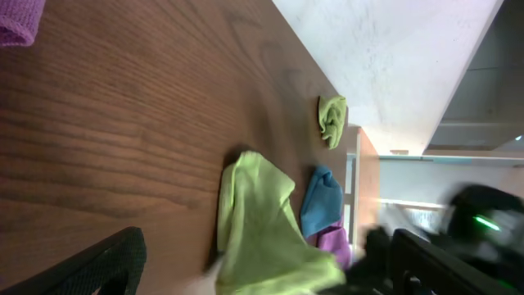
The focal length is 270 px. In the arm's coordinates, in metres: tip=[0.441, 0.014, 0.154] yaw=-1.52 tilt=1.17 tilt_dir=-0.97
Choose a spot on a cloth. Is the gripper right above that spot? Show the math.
Cloth: pixel (255, 221)
Going straight down, the gripper lands at: (32, 203)
Error right in the picture: about 0.237 m
Error up in the picture: about -0.053 m
Picture right, in the arm's axes = (cos(yaw), sin(yaw)) = (cos(-1.52), sin(-1.52)) = (0.051, -0.999)
Picture up, in the arm's axes = (-sin(yaw), cos(yaw)) = (0.999, 0.051)
Move = error right * picture right + error up * picture up = 0.237 * (0.051, -0.999) + (-0.053) * (0.999, 0.051) = (-0.041, -0.239) m
Target = tip + move = (0.441, 0.014) + (-0.041, -0.239) = (0.400, -0.225) m
Length of the move = sqrt((-0.041)^2 + (-0.239)^2) = 0.242 m
Lined up (within 0.02 m)? 0.242 >= 0.02, so no
